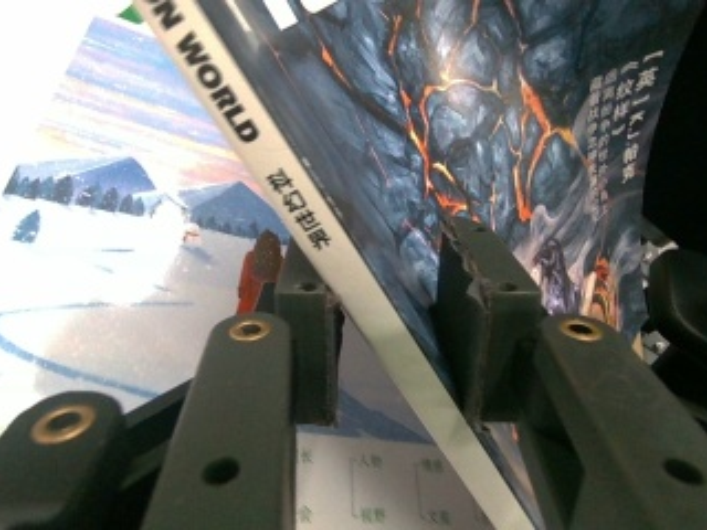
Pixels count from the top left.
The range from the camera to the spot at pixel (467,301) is 8cm.
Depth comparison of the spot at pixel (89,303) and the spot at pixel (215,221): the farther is the spot at pixel (215,221).
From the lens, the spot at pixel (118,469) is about 6cm away.
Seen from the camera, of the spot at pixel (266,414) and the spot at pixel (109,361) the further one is the spot at pixel (109,361).
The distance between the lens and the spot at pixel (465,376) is 8cm.
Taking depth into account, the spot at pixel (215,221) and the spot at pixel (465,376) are 11cm apart.
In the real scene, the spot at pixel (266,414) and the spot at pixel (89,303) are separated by 10cm, point to point.
